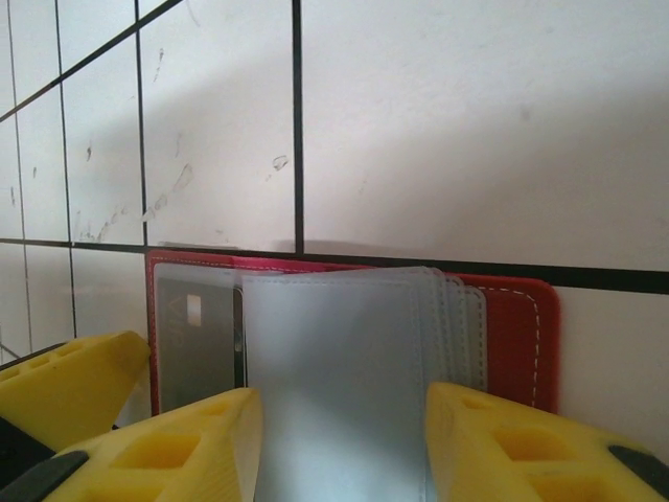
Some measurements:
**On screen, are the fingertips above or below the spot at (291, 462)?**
Above

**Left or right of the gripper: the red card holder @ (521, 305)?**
Right!

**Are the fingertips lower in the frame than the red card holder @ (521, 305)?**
Yes

